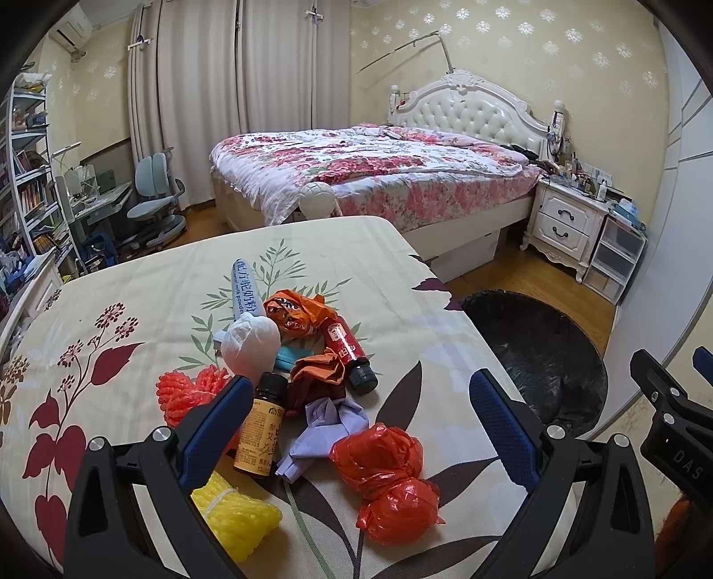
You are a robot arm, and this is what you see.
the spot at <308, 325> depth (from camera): 9 inches
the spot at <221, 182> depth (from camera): 63 inches
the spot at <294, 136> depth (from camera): 74 inches
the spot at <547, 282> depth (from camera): 56 inches
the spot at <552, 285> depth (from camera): 55 inches
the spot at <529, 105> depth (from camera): 57 inches
